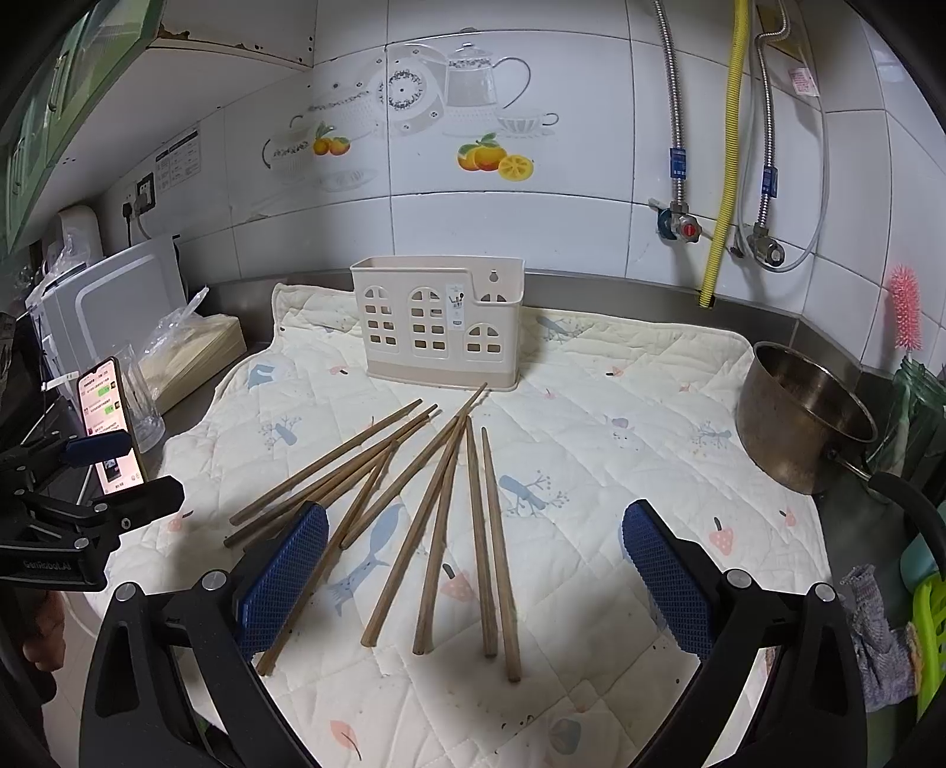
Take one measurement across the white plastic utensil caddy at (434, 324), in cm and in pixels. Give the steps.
Real size ~ 15.6 cm
Edge pixels: (431, 384), (438, 256)
Apparent size = sqrt((438 - 431)**2 + (384 - 256)**2) = 128 px
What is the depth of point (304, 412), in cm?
39.1
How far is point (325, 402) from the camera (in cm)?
40.8
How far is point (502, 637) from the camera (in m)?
0.188
